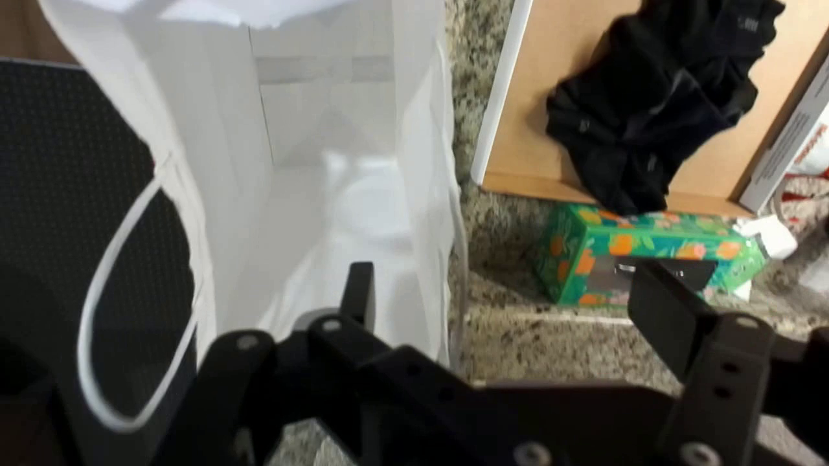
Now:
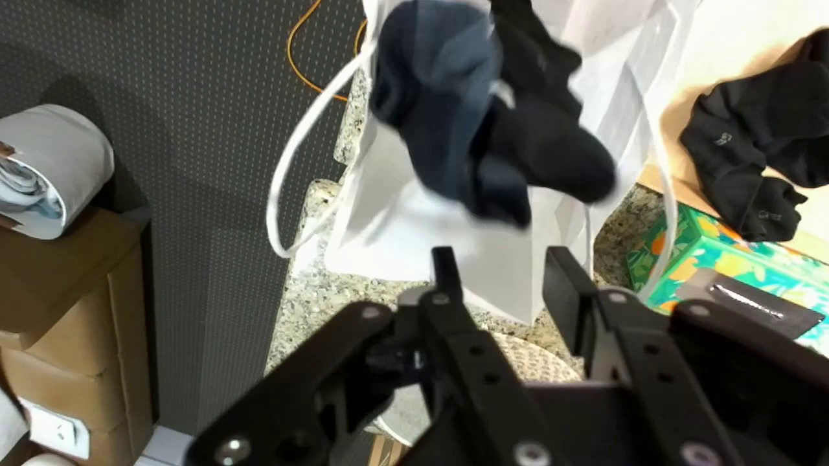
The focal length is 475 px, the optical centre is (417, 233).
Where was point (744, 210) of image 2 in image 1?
[613, 189]
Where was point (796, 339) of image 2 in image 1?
[700, 291]
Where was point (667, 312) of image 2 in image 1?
[588, 305]
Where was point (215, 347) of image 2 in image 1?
out of view
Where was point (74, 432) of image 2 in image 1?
out of view
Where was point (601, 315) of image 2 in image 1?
on the gripper
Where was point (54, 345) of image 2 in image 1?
out of view
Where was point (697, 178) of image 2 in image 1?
[566, 175]
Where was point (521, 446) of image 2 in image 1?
on the gripper
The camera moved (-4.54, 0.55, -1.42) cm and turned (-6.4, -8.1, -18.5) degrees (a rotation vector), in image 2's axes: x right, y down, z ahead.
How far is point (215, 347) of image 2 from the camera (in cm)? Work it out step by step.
Match in image 1: out of view, so can't triangulate
Depth ≈ 251.1 cm
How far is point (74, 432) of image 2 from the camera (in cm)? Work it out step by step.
Match in image 1: out of view, so can't triangulate
Depth ≈ 237.6 cm
